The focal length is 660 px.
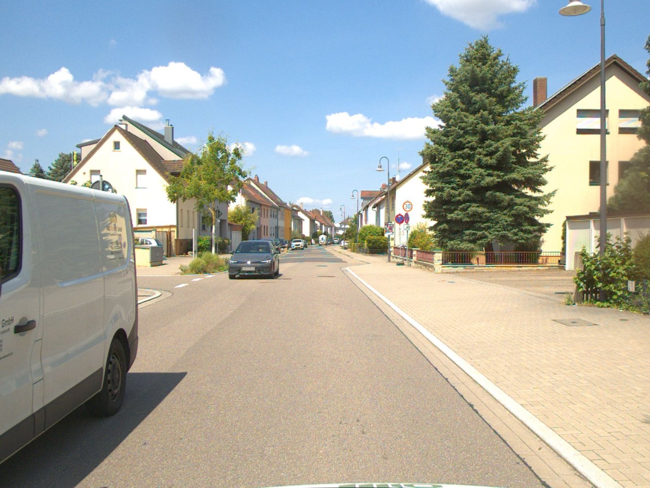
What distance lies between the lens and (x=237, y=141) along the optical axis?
115ft

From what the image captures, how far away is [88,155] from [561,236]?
37.5 m

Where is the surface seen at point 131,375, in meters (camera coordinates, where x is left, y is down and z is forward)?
(1.83, 1.19, 6.32)

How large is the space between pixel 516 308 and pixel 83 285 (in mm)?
10780

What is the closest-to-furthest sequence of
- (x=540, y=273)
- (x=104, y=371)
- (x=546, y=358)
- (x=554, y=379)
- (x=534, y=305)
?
1. (x=104, y=371)
2. (x=554, y=379)
3. (x=546, y=358)
4. (x=534, y=305)
5. (x=540, y=273)

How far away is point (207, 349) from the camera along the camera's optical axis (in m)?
9.41

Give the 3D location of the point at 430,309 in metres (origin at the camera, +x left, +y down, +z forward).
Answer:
(-2.33, 1.39, 14.43)

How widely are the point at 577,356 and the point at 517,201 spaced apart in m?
22.6

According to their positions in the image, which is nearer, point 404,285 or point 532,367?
point 532,367

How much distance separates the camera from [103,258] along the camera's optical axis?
5.61m

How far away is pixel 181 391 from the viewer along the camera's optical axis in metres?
6.88

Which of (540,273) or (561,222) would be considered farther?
(561,222)

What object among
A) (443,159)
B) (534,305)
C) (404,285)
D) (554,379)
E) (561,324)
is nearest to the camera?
(554,379)

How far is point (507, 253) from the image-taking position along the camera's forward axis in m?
36.4

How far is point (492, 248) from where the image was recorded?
32.5 metres

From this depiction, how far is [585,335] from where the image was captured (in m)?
10.00

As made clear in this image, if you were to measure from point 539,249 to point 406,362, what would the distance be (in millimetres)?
30095

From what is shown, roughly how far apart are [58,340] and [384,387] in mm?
3514

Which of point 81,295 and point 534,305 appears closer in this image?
point 81,295

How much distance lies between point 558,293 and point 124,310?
45.3 ft

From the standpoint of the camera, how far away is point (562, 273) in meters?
27.1

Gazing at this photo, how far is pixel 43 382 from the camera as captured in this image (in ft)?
13.8

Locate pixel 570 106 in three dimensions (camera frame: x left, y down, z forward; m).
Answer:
(-13.82, -7.36, 36.23)
